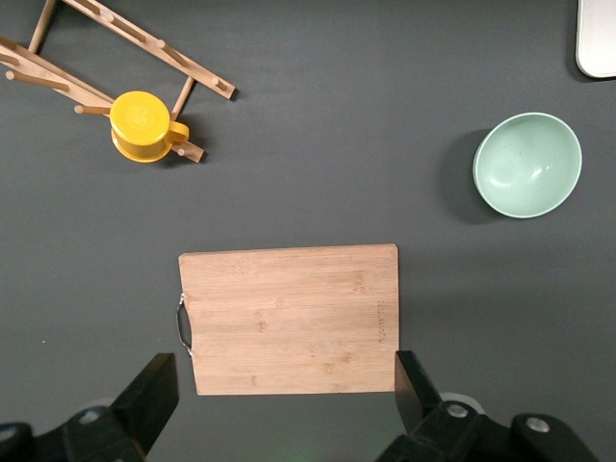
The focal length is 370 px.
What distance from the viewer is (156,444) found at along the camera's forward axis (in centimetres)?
64.7

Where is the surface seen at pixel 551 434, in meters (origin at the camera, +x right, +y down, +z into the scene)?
(0.060, 0.050, 0.092)

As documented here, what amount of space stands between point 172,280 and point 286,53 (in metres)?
0.381

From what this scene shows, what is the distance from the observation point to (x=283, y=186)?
553 mm

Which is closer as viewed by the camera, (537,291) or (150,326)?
(537,291)

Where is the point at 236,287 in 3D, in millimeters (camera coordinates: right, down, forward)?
(-115, 80, 575)

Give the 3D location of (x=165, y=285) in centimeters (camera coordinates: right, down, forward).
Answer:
(-23.2, 8.0, 59.1)

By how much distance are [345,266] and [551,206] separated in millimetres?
288

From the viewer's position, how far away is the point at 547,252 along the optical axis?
55.1 cm

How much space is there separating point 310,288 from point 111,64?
17.16 inches

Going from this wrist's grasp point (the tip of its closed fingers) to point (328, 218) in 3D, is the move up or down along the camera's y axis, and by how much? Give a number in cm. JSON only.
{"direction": "up", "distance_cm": 8.8}

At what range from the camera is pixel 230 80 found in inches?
20.83

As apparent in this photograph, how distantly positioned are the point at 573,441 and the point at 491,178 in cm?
49.3

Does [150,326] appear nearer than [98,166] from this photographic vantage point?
No

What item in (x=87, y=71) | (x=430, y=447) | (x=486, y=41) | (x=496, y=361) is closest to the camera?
(x=430, y=447)

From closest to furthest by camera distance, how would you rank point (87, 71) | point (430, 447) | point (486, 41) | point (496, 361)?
point (430, 447) < point (486, 41) < point (87, 71) < point (496, 361)

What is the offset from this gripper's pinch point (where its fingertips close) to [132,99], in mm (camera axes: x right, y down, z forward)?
(-200, -222, 272)

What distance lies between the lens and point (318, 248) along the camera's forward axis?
558 mm

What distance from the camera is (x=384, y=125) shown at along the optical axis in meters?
0.530

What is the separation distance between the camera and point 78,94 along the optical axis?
489 millimetres

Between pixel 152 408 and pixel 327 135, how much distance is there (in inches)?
18.24

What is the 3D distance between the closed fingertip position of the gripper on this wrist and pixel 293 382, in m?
0.470

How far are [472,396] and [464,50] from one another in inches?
20.65

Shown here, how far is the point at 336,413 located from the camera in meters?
0.618

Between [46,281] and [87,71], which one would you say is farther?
[46,281]

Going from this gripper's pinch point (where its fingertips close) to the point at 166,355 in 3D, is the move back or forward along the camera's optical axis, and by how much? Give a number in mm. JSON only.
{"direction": "back", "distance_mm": 20}

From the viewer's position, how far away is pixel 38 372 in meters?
0.632
